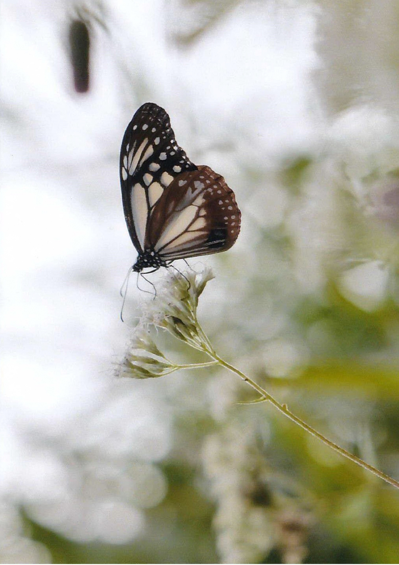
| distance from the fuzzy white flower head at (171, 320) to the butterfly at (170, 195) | 5.4 cm. |
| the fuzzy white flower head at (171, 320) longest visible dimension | 4.4 cm. |
